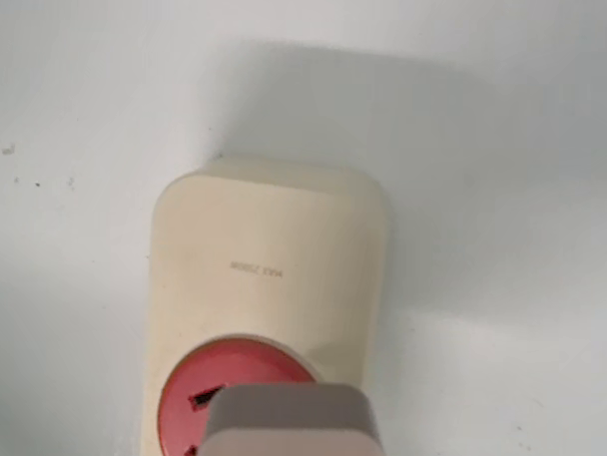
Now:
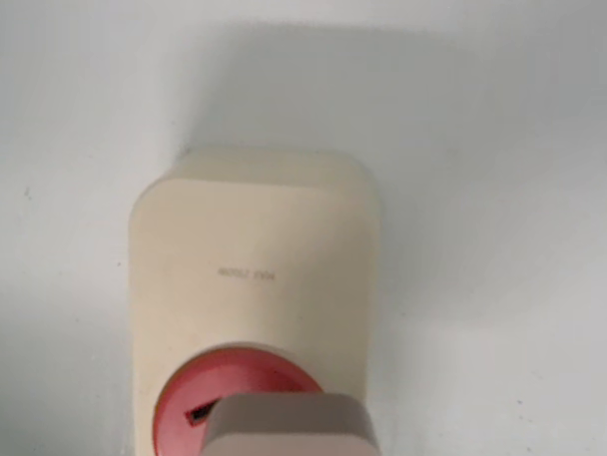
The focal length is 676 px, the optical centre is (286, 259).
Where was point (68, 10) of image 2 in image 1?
[122, 18]
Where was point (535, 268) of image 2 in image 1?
[540, 296]
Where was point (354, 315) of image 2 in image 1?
[355, 315]
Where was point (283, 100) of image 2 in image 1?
[311, 115]
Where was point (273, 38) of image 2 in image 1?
[306, 57]
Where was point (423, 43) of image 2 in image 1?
[445, 72]
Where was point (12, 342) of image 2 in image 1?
[40, 321]
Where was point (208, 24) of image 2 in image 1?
[247, 40]
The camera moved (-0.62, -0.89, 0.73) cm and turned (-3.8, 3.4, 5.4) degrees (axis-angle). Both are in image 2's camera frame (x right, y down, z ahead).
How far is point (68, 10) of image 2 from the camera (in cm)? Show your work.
In image 1: (122, 18)
Lens distortion: small, but non-square pixels can throw off triangulation
Depth by eye ≈ 14.1 cm
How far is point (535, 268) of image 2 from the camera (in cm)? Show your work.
In image 1: (540, 296)
Lens distortion: small
Corrected for the turn = (540, 296) rotated by (3.8, -3.4, -5.4) degrees = (495, 229)
Parallax in x = 495 − 535 = -40 px
Pixels from centre = 495 − 286 = 209 px
Depth = (focal length × move right − pixels from centre × move ahead) / parallax = (676 × (-0.62) − 209 × 0.73) / (-40) = (-419.12 − 152.57) / (-40) = -571.69 / (-40) = 14.3 cm
